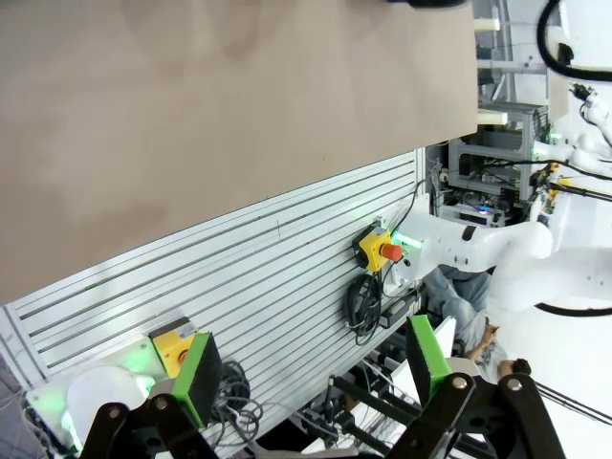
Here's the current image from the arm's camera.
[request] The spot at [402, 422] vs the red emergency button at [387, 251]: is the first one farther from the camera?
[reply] No
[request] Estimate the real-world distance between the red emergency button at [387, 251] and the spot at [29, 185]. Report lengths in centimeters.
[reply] Approx. 68.7cm
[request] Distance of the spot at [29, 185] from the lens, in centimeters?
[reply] Approx. 24.5cm
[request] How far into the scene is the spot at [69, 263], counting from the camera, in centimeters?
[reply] Approx. 29.0cm
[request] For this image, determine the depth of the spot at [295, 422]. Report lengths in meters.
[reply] Approx. 0.825m
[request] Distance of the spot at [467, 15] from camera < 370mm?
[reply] No
